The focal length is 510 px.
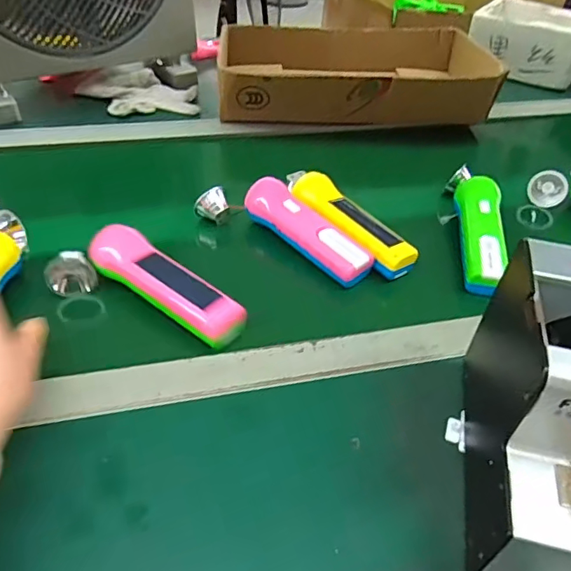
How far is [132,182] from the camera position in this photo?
3.208 feet

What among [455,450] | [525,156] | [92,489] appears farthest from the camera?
[525,156]

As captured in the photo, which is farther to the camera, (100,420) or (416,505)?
(100,420)

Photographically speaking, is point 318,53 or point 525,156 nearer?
point 318,53

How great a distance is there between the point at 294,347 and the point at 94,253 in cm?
20.8

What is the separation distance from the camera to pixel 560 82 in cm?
87.6

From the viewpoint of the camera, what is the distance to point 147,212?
3.313ft

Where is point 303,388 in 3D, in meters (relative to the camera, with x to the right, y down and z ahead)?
(0.015, 0.085, 0.422)

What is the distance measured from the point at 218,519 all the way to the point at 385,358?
0.644 feet

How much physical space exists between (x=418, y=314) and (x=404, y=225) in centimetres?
14.2

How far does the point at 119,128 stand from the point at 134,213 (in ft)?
0.928

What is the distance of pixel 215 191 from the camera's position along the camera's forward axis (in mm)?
572

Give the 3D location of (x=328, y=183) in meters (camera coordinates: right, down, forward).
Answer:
(0.049, -0.116, 0.579)

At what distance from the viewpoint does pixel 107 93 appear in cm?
76.8

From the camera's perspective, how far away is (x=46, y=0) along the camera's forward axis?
0.672 metres

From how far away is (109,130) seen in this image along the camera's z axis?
29.09 inches

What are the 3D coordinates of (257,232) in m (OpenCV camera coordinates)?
(-0.033, -0.062, 0.599)

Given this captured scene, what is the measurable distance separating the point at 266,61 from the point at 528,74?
1.501ft

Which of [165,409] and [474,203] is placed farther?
[474,203]

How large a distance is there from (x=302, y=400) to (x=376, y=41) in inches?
27.15

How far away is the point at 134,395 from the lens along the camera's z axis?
41.4 centimetres

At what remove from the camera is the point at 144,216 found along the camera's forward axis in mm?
1013

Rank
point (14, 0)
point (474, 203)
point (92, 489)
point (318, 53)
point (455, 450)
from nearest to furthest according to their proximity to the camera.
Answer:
point (92, 489) → point (455, 450) → point (474, 203) → point (14, 0) → point (318, 53)
